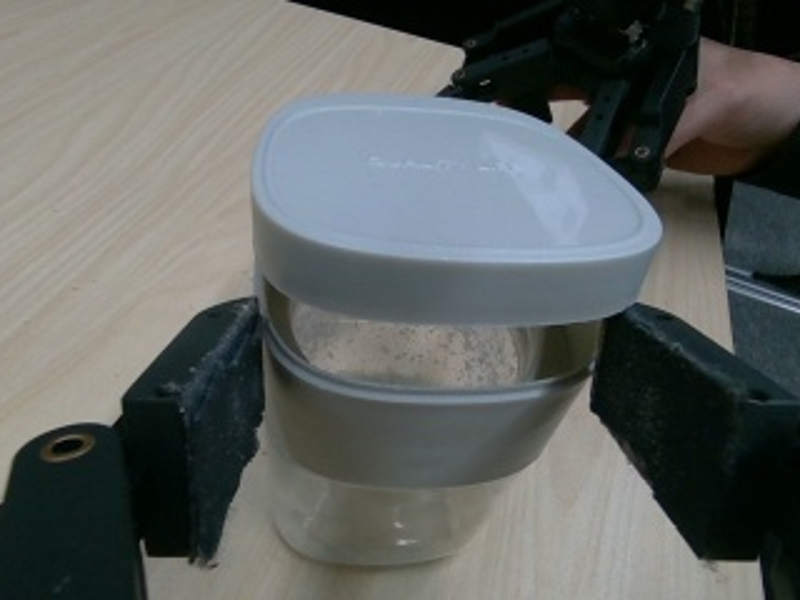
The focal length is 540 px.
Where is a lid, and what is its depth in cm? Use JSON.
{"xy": [443, 216], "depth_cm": 8.0}
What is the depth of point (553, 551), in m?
0.18
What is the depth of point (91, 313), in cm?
22.4
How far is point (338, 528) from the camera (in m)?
0.14
